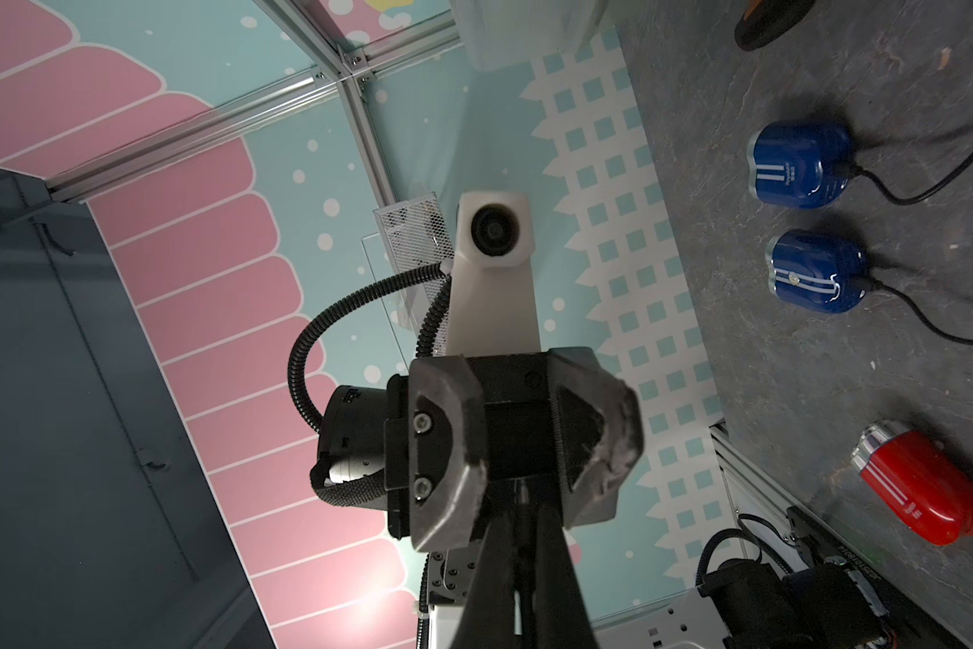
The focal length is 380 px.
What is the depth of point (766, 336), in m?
0.417
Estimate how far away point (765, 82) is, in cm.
30.6
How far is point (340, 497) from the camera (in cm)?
23.2
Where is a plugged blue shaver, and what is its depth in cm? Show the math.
Location: (799, 150)
Edges: (749, 165), (844, 165)
Size in pixels = 844 - 749 = 95 px
Actual size ~ 6.4 cm
Depth = focal length * actual size / size in pixels = 380 * 6.4 / 95 = 25.6 cm
